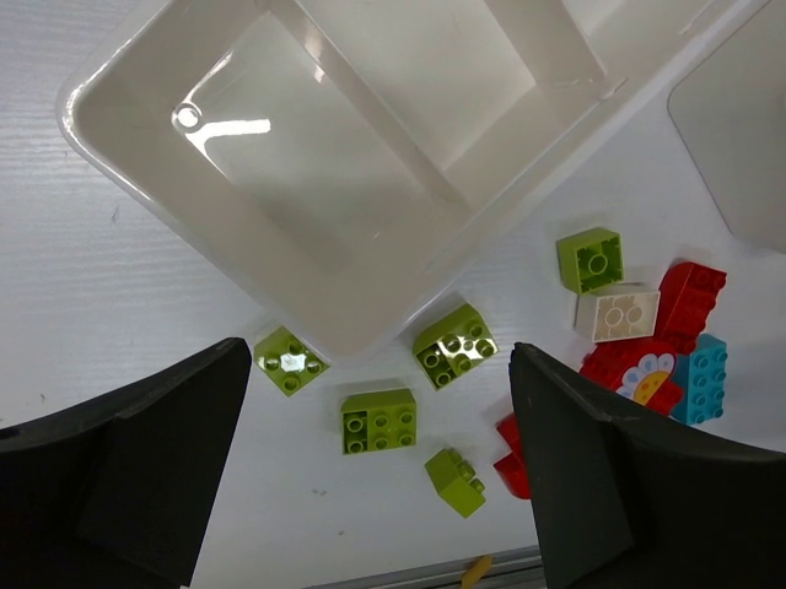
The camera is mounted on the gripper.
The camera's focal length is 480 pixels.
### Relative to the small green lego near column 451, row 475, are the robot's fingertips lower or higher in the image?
Higher.

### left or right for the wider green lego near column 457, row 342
Right.

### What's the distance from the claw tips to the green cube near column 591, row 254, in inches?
7.8 in.

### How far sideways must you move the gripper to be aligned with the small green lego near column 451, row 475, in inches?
Right by 1.7 in.

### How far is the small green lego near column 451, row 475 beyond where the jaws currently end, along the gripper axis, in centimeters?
2.9 cm.

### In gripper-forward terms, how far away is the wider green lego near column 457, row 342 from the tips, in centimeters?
8.2 cm.

